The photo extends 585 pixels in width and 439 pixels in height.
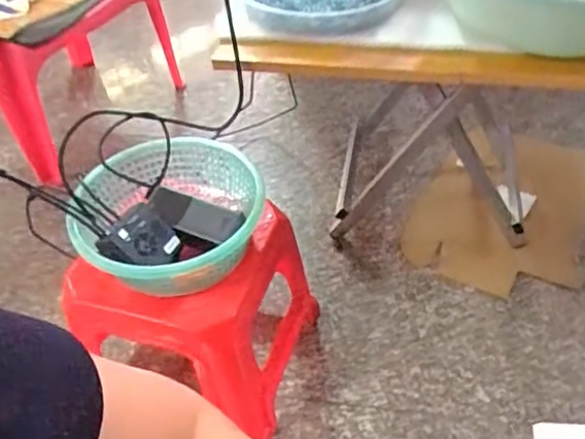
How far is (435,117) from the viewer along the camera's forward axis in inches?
39.67

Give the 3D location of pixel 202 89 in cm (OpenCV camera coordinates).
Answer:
(-26.6, -38.6, 181.2)

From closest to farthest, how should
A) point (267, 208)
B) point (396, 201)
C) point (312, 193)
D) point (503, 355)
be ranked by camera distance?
point (267, 208) → point (503, 355) → point (396, 201) → point (312, 193)

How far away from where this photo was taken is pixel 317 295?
115.2 centimetres

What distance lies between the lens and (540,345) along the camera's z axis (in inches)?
40.17

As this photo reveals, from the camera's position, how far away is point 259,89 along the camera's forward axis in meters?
1.66

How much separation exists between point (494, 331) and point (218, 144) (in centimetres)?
58.2

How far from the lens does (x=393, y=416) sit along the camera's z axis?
938 mm

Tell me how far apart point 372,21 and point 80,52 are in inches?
47.27

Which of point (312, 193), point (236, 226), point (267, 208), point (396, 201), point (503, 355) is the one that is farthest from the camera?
point (312, 193)

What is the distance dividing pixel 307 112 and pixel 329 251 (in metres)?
0.47

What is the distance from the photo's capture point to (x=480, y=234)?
4.086 feet

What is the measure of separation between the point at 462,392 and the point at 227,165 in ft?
1.71

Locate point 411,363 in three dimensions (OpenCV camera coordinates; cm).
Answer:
(20.0, 24.1, 100.8)

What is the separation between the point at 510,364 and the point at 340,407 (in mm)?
300

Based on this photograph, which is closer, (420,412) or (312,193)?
(420,412)

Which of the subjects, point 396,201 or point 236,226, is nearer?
point 236,226

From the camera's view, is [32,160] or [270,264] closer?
[270,264]

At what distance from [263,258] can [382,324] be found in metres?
0.31

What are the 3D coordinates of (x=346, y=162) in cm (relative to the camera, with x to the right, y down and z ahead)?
(12.6, -13.3, 140.7)

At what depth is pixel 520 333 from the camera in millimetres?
1043

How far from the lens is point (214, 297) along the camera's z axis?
77.6 centimetres

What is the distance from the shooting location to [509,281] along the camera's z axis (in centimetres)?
114.1
